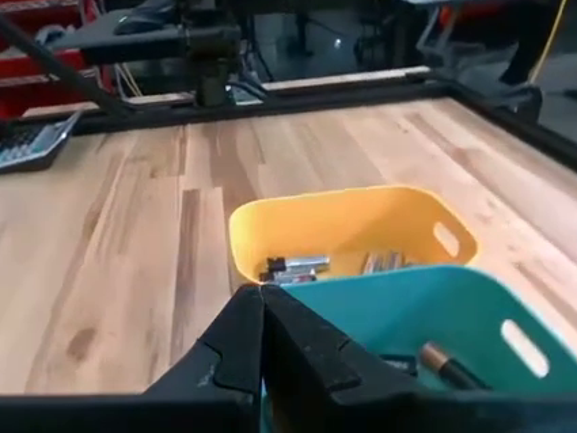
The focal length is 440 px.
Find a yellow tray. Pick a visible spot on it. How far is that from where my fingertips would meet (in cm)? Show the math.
Where the fingertips would meet: at (268, 303), depth ≈ 10.9 cm
Yellow tray: at (345, 224), depth ≈ 35.5 cm
Forward = object depth − fingertip depth = 35.5 − 10.9 = 24.6 cm
Right of the fingertips ≈ 8.6 cm
Down from the fingertips ≈ -2.2 cm
Straight-line distance = √(forward² + right² + down²) = √(24.6² + 8.6² + (-2.2)²) = 26.2 cm
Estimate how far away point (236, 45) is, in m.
0.632
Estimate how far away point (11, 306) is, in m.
0.357
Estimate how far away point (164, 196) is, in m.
0.496
